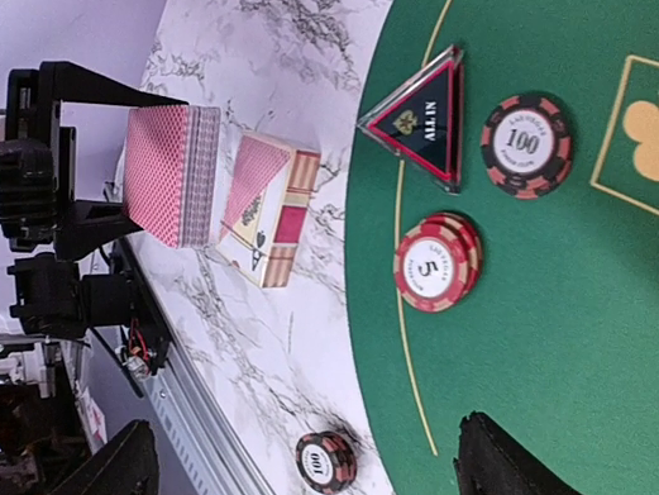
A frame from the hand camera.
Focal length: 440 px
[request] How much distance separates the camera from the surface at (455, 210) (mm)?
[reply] It's 195 mm away.
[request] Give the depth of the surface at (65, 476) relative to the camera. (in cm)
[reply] I'd estimate 236.1 cm.
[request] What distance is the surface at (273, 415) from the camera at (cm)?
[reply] Roughly 29.5 cm.
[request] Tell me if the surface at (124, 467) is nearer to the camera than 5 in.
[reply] Yes
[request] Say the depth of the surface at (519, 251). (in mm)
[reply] That's 173 mm.
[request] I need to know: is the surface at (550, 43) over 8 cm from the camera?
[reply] Yes
